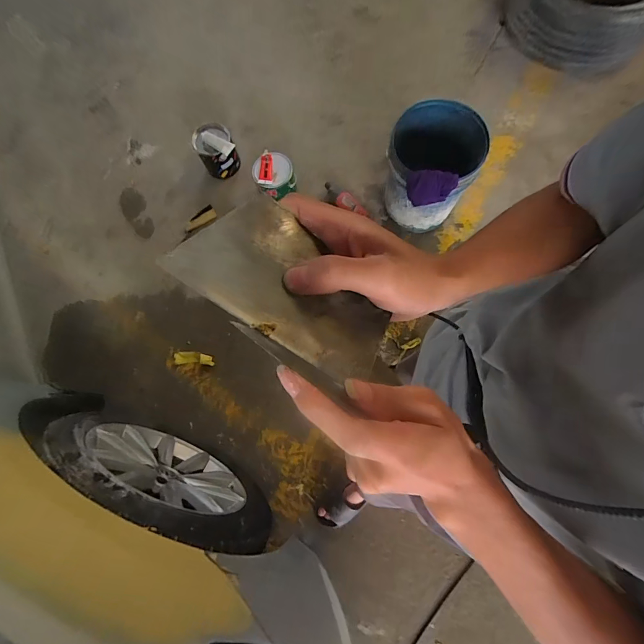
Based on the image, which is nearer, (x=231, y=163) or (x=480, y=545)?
(x=480, y=545)

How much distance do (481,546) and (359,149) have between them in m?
1.71

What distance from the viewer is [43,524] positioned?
23.08 inches

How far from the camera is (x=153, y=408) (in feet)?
4.76

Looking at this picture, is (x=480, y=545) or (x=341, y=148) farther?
(x=341, y=148)

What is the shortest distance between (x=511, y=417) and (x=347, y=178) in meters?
1.43

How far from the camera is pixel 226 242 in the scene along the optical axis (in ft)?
0.66

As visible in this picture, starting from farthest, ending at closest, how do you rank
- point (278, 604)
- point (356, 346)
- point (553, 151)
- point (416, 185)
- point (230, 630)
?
point (553, 151), point (416, 185), point (278, 604), point (230, 630), point (356, 346)

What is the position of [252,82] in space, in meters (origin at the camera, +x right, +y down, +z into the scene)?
(-0.321, -1.105, 1.649)

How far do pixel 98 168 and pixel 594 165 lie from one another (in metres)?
1.85

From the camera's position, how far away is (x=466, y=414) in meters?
0.42

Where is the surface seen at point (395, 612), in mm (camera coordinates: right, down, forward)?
(242, 957, 1182)

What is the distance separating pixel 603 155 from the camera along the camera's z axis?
27.2cm

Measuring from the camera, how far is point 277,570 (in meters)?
0.76

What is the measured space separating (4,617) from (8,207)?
1537mm

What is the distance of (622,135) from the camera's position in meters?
0.26

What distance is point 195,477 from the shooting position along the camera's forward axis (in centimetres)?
105.2

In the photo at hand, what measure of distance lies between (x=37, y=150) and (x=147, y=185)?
42.1 centimetres

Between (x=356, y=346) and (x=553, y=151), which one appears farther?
(x=553, y=151)

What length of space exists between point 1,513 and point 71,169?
1480 mm

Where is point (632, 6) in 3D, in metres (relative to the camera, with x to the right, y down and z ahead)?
(1.224, -1.244, 1.412)

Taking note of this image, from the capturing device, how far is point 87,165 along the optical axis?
155.9cm

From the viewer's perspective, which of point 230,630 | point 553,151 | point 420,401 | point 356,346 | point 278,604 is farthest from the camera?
point 553,151
